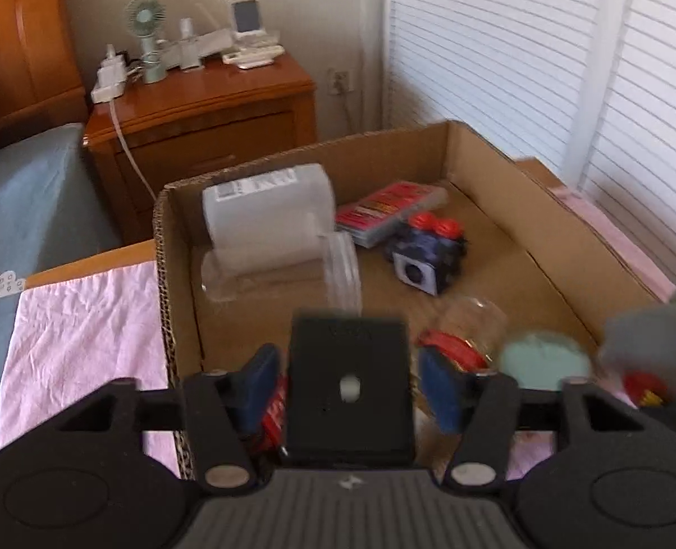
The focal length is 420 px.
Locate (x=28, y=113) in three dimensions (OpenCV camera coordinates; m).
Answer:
(-0.706, -0.351, 0.704)

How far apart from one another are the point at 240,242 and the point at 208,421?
202 millimetres

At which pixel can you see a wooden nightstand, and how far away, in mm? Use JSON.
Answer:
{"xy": [204, 124], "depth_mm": 742}

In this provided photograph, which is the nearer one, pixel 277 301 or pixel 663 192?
pixel 277 301

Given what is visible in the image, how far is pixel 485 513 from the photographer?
51 millimetres

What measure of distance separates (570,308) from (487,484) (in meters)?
0.241

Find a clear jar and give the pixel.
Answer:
(288, 270)

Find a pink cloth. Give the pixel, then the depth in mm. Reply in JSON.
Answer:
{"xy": [86, 326], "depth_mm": 281}

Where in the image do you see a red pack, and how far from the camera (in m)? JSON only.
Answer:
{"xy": [392, 209], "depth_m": 0.307}

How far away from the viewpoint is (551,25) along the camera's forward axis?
0.532m

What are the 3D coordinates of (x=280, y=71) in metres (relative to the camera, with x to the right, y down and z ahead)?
(-0.124, -0.426, 0.802)

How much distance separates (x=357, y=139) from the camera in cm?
31.5

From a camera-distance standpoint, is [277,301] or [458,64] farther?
[458,64]

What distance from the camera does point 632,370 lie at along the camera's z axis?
0.379ft

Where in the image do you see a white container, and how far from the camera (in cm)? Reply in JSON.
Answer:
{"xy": [271, 209], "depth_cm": 26.3}

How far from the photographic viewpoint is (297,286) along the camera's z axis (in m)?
0.288

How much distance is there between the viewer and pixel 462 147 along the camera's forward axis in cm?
33.6

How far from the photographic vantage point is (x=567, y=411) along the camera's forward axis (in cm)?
7.6

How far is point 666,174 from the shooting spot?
41.1 centimetres

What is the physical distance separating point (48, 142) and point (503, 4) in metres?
0.952

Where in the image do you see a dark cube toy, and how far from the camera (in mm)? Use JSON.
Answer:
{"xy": [428, 254], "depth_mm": 259}

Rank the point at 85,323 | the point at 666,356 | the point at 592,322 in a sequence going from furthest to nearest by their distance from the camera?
the point at 85,323
the point at 592,322
the point at 666,356

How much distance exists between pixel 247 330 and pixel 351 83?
113.4cm
